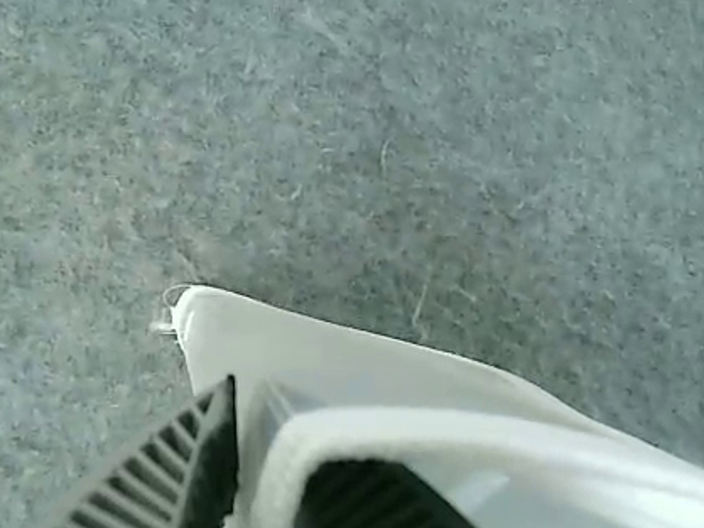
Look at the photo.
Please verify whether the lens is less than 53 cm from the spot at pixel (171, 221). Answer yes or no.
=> Yes
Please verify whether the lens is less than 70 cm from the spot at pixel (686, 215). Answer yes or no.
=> Yes
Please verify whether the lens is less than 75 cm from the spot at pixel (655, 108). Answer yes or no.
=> Yes
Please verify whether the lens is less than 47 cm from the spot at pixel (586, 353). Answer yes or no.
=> Yes
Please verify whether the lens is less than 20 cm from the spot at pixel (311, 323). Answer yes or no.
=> No
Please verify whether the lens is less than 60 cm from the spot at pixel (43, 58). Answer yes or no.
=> Yes
